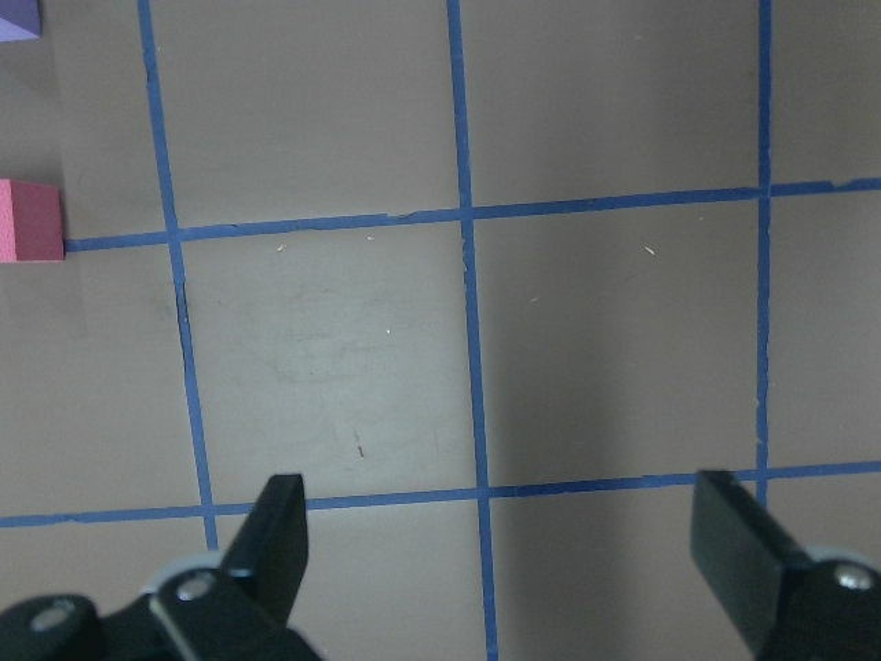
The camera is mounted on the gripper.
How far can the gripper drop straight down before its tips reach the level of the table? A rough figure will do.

379 mm

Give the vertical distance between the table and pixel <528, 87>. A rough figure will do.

0 mm

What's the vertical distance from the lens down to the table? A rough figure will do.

531 mm

